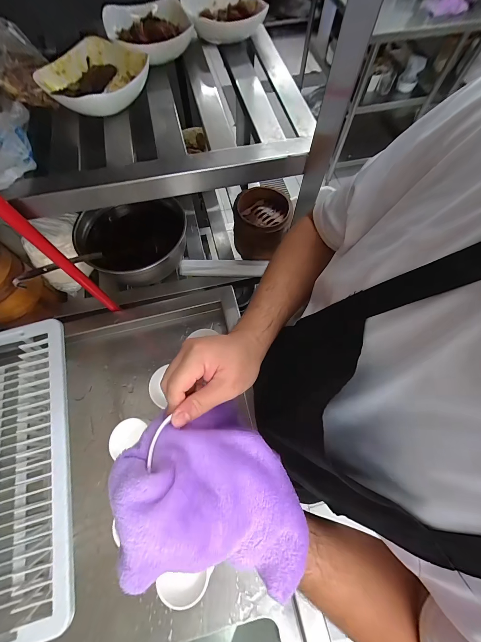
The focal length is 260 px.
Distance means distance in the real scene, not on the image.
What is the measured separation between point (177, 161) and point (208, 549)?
0.47 meters

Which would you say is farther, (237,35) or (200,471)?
(237,35)

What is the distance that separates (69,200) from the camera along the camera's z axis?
1.224 feet

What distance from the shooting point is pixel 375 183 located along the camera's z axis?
0.798 ft

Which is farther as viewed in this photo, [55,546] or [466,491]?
[55,546]

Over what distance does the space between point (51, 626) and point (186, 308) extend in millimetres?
530

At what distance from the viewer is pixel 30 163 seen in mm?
385

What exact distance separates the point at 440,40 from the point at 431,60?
87 mm

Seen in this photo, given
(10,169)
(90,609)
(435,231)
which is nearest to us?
(435,231)

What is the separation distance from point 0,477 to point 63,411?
22.7 cm

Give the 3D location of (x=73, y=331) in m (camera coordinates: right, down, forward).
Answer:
(-0.379, 0.024, 0.596)

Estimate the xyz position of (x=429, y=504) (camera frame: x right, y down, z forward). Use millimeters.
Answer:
(122, 118, 170)

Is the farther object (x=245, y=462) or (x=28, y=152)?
(x=28, y=152)

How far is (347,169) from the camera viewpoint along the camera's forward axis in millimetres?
1933

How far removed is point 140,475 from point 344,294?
0.24 meters

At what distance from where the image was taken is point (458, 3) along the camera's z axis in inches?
45.93

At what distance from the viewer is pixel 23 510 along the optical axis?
523 mm

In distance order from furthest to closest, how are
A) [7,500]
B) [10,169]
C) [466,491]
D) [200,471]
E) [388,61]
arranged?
[388,61]
[7,500]
[10,169]
[200,471]
[466,491]

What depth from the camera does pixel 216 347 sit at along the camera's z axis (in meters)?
0.27

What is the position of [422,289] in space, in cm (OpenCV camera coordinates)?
(12.9, -2.2, 18.6)

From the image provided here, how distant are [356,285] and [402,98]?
6.582ft

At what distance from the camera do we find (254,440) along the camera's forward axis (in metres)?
0.26

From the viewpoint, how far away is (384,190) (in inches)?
9.28
